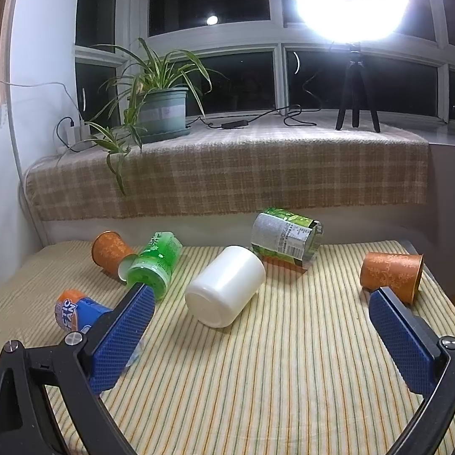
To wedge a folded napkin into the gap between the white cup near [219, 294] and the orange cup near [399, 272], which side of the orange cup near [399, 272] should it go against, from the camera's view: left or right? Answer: left
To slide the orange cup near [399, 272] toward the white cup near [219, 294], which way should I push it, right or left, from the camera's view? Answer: left
